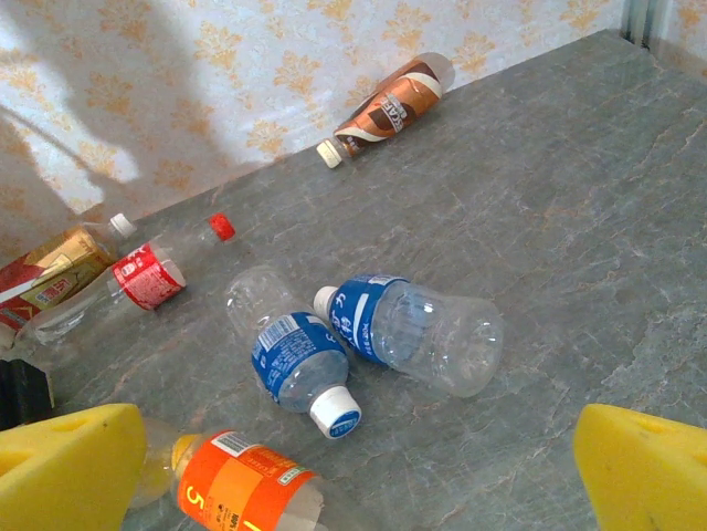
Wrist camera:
What is the distance between the camera and the orange-labelled bottle located at <238, 485> in inches? Roughly is fine.

10 inches

Need the farther of point <46, 449> and point <392, 83> from the camera.

point <392, 83>

Is point <384, 315> nearer the camera than point <31, 18>, or is it the reverse?

point <384, 315>

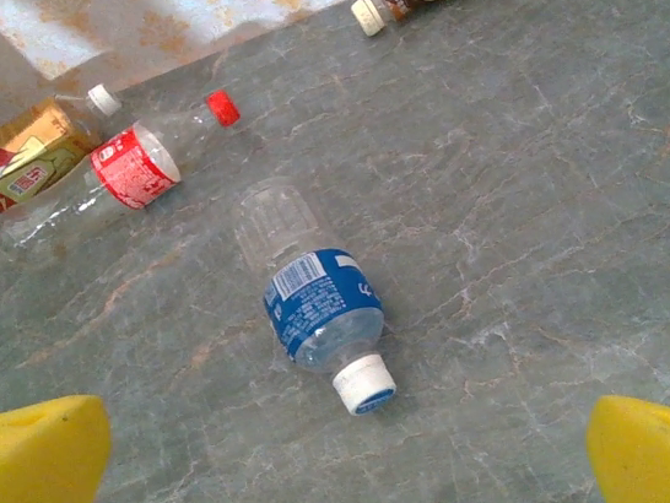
What is the distance between the camera and the blue-labelled bottle located at <317, 304> in inches? Roughly is fine.

11 inches

Need the farther of point <533, 498> and point <642, 426> from the camera.

point <533, 498>

Is point <277, 268> nearer the camera than point <524, 118>, or is it the reverse?

point <277, 268>

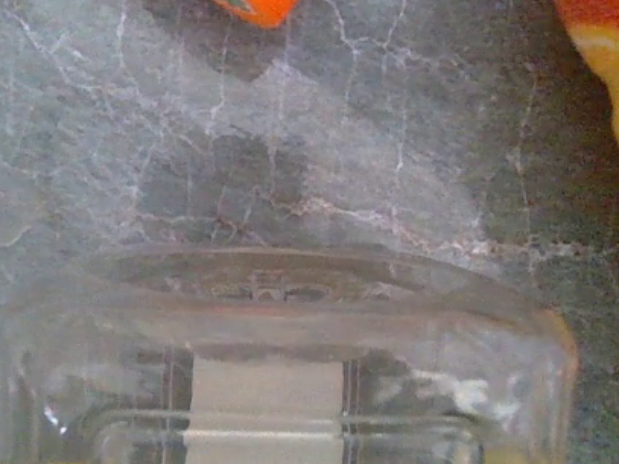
What is the distance between the camera and point <250, 201> in inches? Roughly is fine.

4 inches

